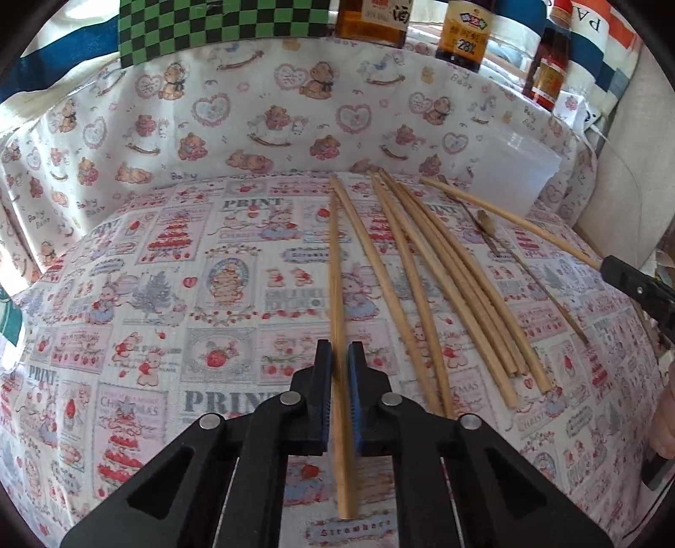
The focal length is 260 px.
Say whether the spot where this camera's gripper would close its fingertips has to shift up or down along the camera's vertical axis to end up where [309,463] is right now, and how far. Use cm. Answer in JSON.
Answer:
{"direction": "down", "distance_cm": 4.7}

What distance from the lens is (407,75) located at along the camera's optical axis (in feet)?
0.60

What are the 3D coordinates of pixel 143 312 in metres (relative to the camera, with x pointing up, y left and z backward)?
(-0.020, 0.122, -0.131)

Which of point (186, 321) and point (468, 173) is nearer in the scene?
point (186, 321)

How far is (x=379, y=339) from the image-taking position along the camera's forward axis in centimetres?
14.1

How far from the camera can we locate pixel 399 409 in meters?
0.07

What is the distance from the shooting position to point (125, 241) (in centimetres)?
16.7

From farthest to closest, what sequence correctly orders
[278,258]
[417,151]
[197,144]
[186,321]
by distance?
1. [417,151]
2. [197,144]
3. [278,258]
4. [186,321]

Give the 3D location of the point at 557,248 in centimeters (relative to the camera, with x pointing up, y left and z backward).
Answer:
(4.3, -28.7, -24.2)

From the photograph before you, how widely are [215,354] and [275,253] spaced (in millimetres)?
81

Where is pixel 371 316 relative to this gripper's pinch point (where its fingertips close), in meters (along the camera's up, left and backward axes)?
(0.014, -0.021, -0.020)

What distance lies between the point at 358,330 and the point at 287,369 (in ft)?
0.15

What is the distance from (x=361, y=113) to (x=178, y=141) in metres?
0.18

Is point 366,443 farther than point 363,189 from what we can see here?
No

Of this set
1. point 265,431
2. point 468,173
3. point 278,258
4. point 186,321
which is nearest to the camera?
point 265,431

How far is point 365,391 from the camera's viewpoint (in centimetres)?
8.3

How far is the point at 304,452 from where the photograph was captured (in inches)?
2.51

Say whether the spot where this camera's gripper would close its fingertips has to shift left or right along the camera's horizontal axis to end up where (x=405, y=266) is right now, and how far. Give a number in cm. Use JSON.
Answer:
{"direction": "right", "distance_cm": 4.9}

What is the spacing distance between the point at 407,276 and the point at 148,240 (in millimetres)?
205

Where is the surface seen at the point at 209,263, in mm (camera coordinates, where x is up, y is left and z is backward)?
(13, 87, -163)

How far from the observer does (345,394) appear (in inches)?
4.49

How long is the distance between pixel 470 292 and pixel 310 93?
0.21 metres

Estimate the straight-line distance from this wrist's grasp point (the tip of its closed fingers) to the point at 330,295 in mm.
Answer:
38

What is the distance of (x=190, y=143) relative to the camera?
191mm

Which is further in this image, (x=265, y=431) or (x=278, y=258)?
(x=278, y=258)

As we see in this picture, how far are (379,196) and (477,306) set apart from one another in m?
0.14

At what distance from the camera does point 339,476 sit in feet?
0.30
